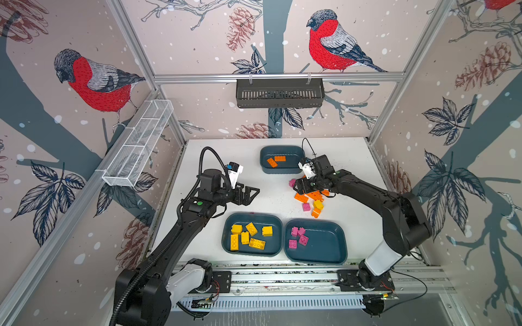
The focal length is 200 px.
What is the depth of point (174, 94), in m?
1.058
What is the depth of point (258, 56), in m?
0.925
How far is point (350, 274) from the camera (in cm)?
75.2
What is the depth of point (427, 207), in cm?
83.1
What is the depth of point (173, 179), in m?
1.126
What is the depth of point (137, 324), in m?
0.389
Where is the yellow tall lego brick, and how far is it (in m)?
(245, 235), 0.835 m
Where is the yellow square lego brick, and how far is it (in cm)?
(267, 231), 85.1 cm
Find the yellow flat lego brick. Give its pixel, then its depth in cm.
(250, 227), 87.6 cm
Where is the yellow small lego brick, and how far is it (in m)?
(318, 204), 0.938 m
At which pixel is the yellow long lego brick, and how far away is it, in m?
(234, 238), 0.851 m
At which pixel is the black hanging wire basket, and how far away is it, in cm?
(261, 93), 110.3 cm
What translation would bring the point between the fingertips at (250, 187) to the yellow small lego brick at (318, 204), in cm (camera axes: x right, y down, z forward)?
31.1, 10.2, 14.0
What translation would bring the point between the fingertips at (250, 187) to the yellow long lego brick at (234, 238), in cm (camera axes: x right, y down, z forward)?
-7.5, 22.6, 5.4
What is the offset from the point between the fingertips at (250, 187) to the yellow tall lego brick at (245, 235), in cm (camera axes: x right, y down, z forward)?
-2.6, 20.8, 3.8
